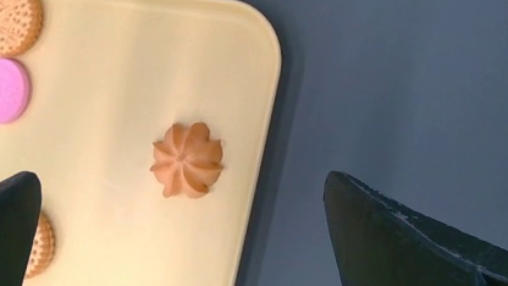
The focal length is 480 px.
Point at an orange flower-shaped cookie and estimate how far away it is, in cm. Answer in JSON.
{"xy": [187, 160], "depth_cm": 26.4}
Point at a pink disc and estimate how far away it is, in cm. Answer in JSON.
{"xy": [3, 89], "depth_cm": 31.6}
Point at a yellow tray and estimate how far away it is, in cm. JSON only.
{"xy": [120, 65], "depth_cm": 29.3}
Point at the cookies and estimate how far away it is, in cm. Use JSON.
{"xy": [11, 18], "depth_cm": 31.0}
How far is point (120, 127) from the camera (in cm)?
29.1
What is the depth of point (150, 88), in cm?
28.4
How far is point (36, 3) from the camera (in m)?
0.308
